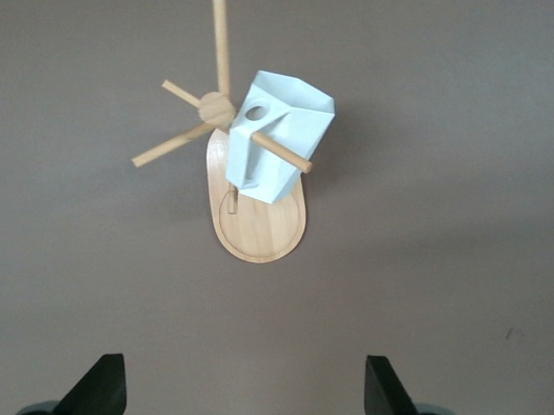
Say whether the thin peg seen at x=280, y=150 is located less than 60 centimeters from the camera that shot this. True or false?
True
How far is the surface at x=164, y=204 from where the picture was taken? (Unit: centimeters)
~61.2 centimeters
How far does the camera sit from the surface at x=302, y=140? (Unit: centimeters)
~34.2 centimeters
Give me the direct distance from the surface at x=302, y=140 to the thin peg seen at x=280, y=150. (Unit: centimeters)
~2.6 centimeters
